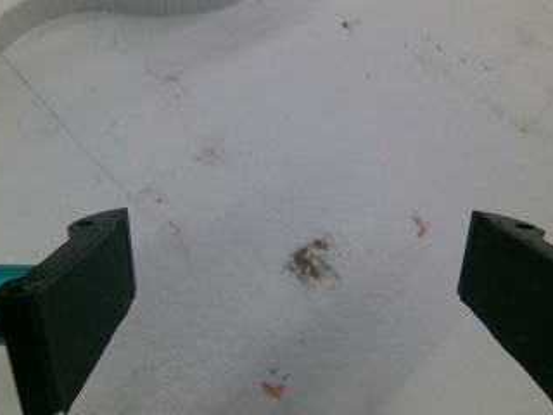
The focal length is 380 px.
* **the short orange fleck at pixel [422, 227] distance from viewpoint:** 181 mm
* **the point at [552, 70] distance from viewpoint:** 235 mm
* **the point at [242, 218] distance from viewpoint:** 175 mm
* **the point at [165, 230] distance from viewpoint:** 169 mm
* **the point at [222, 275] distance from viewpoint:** 163 mm
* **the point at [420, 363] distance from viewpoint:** 155 mm
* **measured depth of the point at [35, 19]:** 215 mm
